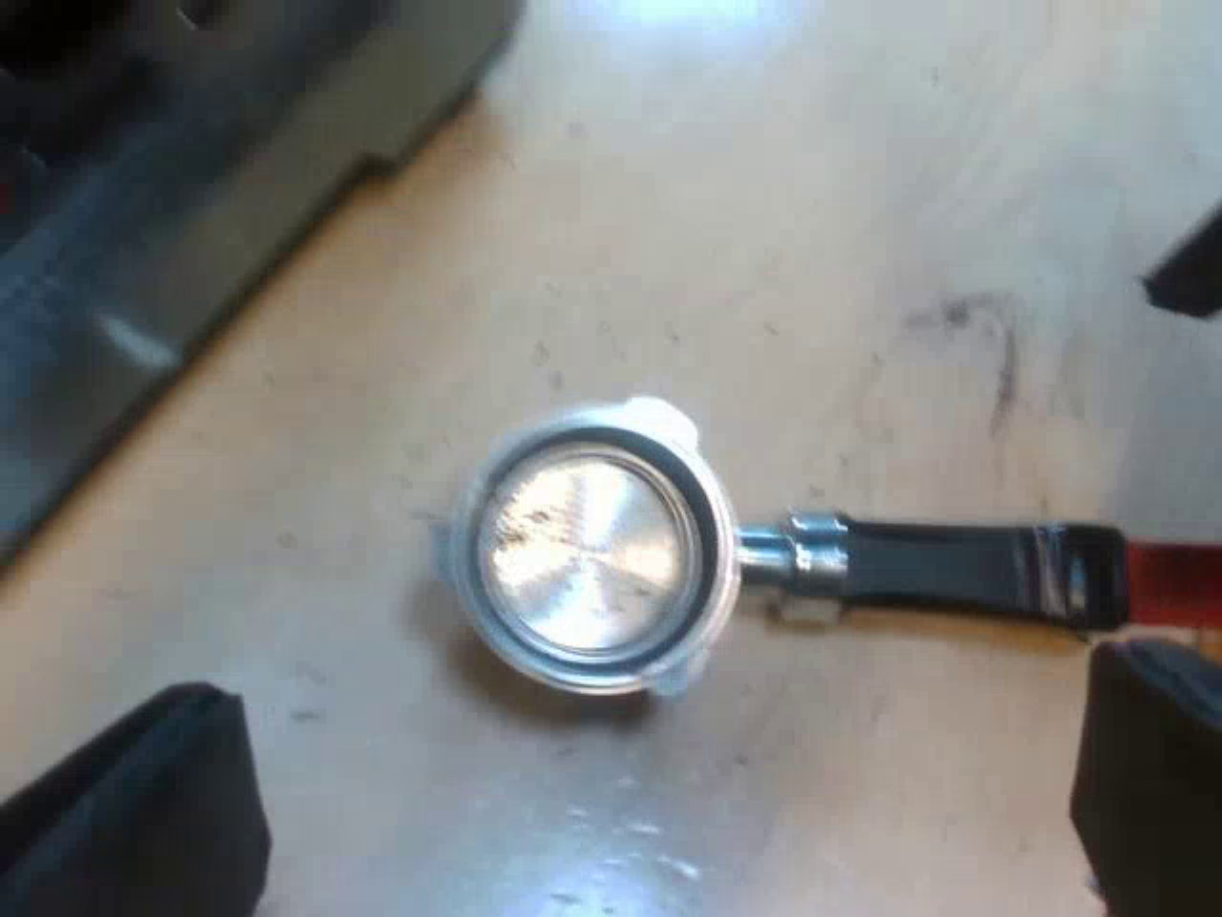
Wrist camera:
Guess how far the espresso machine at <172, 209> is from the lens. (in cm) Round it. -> 25cm
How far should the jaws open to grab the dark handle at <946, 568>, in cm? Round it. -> 2cm
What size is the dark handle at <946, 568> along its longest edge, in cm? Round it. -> 7cm
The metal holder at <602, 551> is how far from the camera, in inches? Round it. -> 10in
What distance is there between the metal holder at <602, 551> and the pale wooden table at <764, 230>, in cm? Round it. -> 13cm
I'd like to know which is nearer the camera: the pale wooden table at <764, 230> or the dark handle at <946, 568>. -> the dark handle
